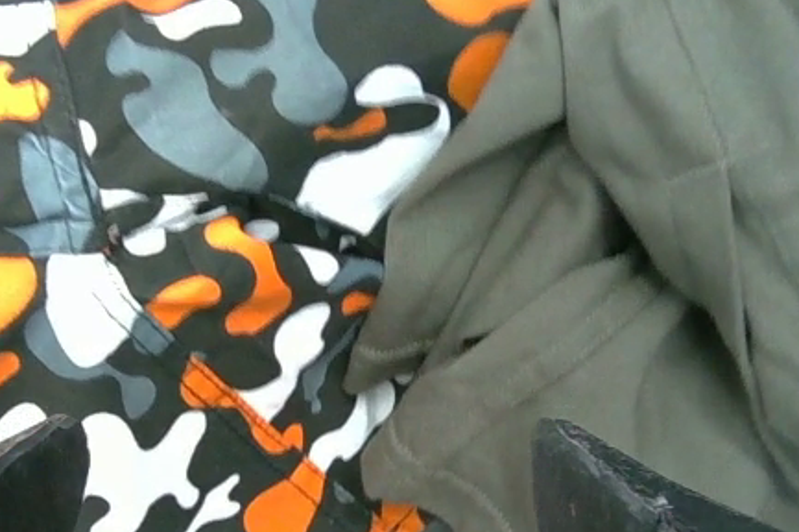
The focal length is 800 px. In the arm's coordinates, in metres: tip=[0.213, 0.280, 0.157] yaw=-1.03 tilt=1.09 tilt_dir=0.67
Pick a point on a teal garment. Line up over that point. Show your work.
Teal garment: at (759, 222)
Going straight down, the gripper lands at: (389, 460)
Error right in the picture ≈ 0.094 m
Error up in the picture ≈ 0.047 m
Picture right, in the arm's axes = (cos(yaw), sin(yaw)) = (cos(-1.03), sin(-1.03)) = (0.515, -0.857)
Picture up, in the arm's axes = (-sin(yaw), cos(yaw)) = (0.857, 0.515)
Move = error right * picture right + error up * picture up = 0.094 * (0.515, -0.857) + 0.047 * (0.857, 0.515) = (0.089, -0.056) m
New position = tip + move = (0.213, 0.280) + (0.089, -0.056) = (0.302, 0.224) m
Distance to move = sqrt(0.089^2 + (-0.056)^2) = 0.105 m
Lined up already (within 0.02 m)? 0.105 >= 0.02, so no
